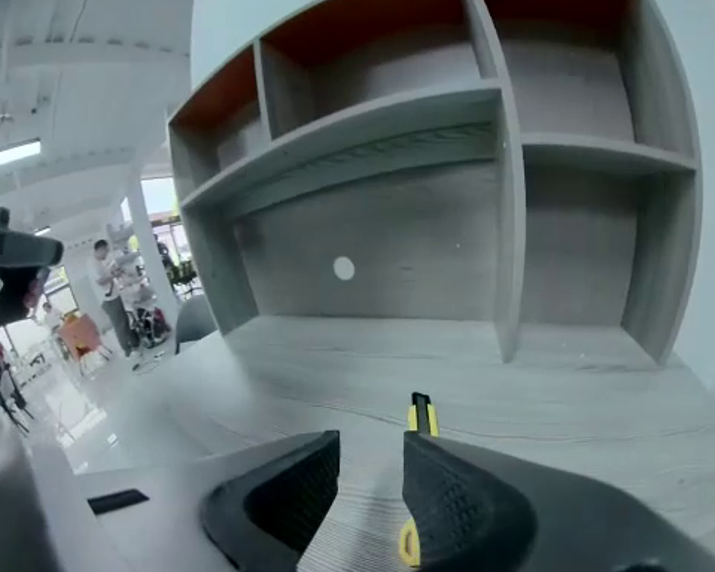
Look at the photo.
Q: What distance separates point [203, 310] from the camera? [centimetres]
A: 76.9
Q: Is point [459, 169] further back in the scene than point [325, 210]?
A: no
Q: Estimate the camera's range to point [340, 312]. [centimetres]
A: 50.6
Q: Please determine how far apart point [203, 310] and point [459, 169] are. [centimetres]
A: 91.3
